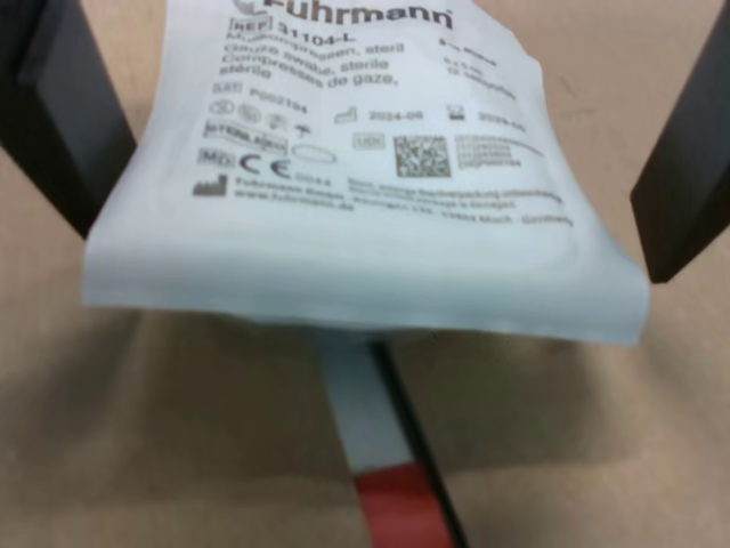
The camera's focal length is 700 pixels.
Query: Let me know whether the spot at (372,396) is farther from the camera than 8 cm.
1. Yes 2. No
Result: 1
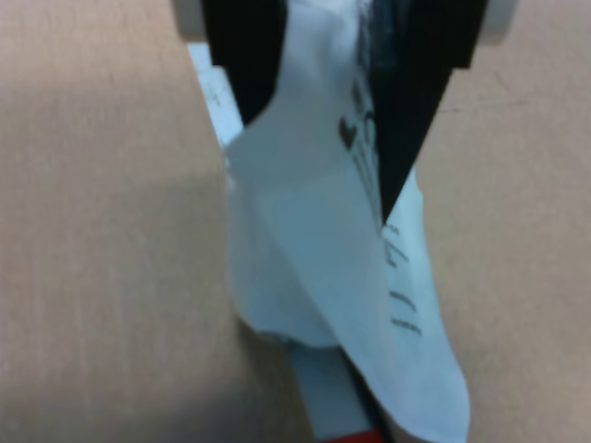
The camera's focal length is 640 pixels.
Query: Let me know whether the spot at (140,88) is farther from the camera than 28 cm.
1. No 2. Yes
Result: 1
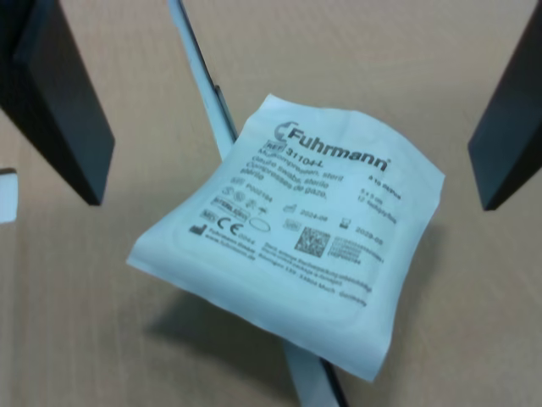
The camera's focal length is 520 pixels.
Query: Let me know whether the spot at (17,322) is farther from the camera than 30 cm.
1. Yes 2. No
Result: 2
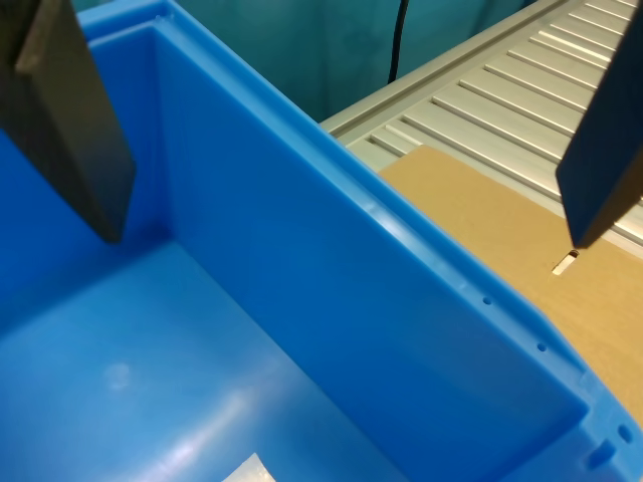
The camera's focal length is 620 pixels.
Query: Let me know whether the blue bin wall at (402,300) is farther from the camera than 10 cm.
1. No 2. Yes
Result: 2
